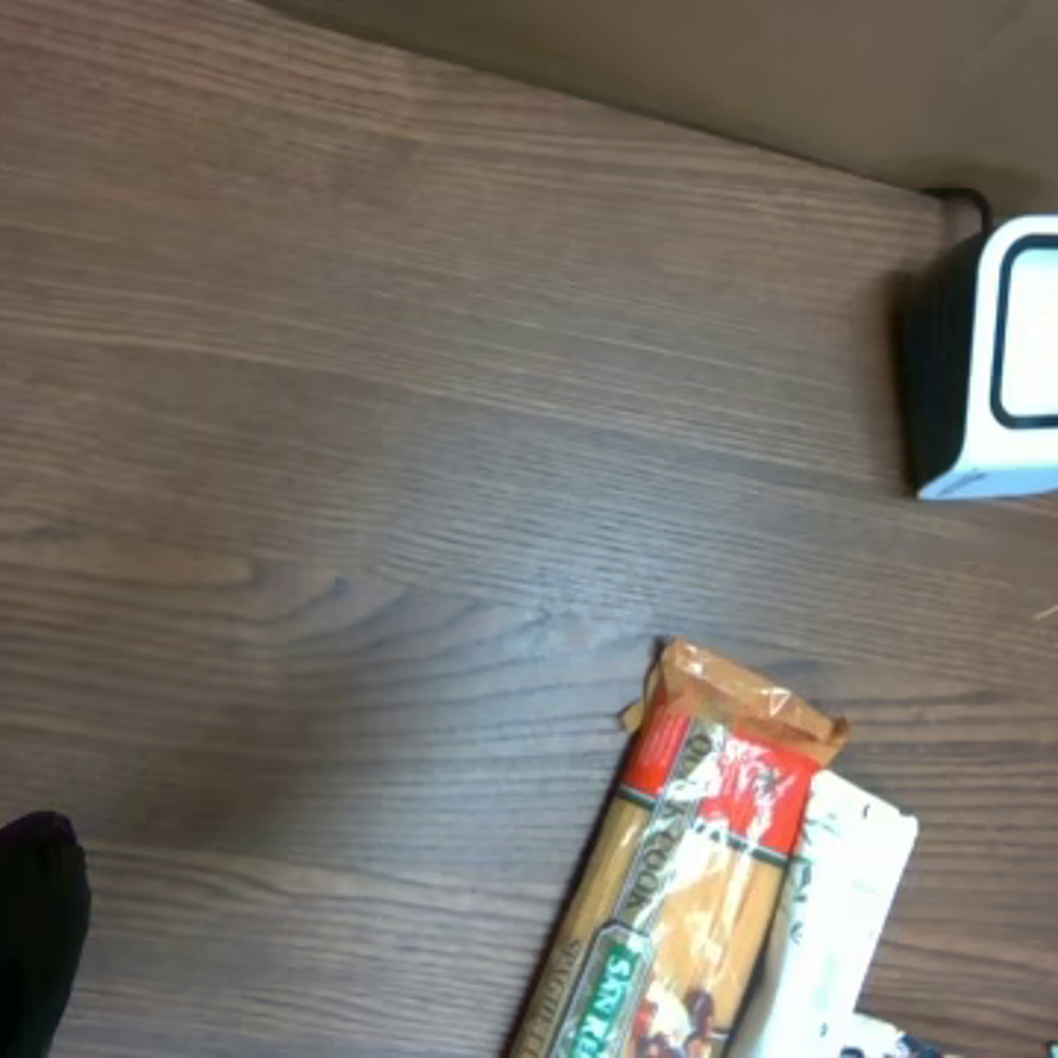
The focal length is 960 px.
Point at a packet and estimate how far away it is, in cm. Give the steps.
Pixel: (659, 941)
Edges: (594, 847), (769, 916)
Size in pixels = sqrt((769 - 594)^2 + (916 - 847)^2) = 188 px
Physical size: about 8.1 cm
Depth = focal length * physical size / size in pixels = 960 * 8.1 / 188 = 41.4 cm
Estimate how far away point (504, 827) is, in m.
0.43
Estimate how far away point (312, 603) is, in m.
0.42
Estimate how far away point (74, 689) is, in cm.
39.6
